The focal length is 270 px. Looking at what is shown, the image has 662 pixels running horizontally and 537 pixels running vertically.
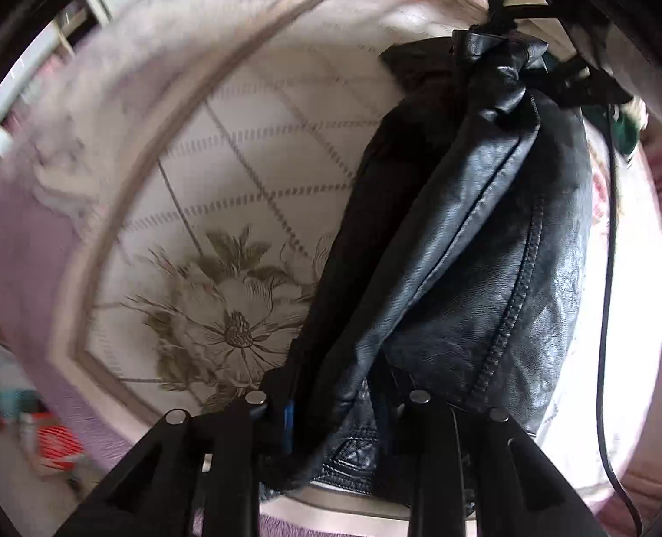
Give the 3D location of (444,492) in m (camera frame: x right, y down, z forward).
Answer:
(0.026, 0.050, 0.040)

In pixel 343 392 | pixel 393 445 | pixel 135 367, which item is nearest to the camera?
pixel 393 445

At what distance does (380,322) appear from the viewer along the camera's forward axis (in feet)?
0.299

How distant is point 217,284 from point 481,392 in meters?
0.173

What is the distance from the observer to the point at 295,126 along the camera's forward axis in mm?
182

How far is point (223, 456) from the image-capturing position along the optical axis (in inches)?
2.06

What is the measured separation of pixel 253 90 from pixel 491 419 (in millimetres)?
260

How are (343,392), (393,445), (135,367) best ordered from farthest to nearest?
(135,367)
(343,392)
(393,445)

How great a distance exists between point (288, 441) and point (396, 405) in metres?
0.036

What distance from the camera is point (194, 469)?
5.4cm

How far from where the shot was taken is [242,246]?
6.55 inches

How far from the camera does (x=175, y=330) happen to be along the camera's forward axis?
0.155 meters

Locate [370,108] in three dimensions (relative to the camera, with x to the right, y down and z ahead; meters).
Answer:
(0.032, -0.131, 0.190)

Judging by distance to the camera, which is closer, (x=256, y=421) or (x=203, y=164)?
(x=256, y=421)

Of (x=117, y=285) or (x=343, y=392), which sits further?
(x=117, y=285)

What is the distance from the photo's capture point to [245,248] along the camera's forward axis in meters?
0.166

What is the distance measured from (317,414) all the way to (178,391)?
0.113 meters

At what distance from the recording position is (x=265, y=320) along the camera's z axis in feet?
0.525

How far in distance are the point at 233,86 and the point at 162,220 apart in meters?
0.131

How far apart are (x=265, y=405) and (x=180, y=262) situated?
12.6cm

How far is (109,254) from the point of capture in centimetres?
15.8

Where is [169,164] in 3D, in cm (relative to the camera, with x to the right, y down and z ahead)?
(-12.6, -8.3, 17.1)

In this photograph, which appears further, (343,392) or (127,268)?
(127,268)
